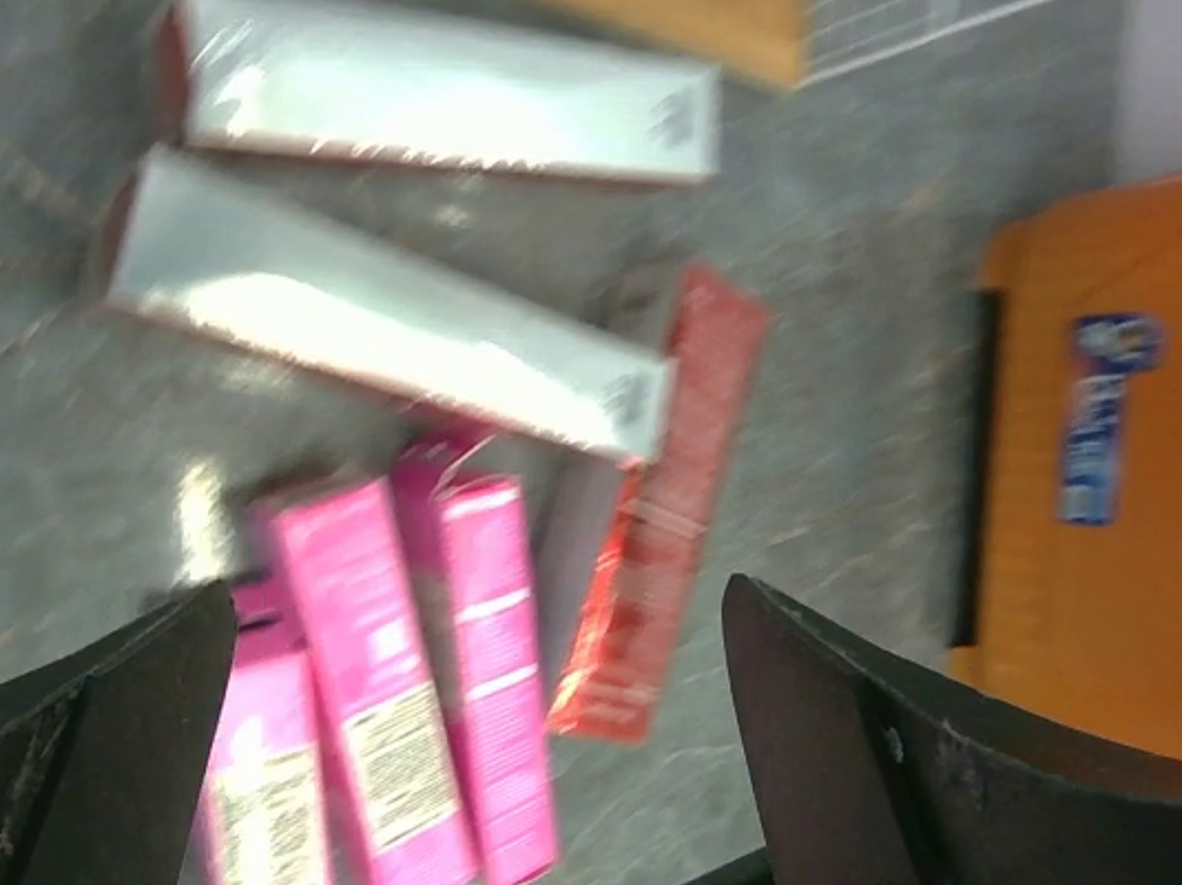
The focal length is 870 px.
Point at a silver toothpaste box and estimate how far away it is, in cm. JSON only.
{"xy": [204, 253], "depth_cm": 22.0}
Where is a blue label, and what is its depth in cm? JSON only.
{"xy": [1116, 346], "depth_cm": 47.5}
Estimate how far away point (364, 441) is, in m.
0.318
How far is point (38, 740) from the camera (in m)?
0.085
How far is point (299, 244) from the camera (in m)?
0.235
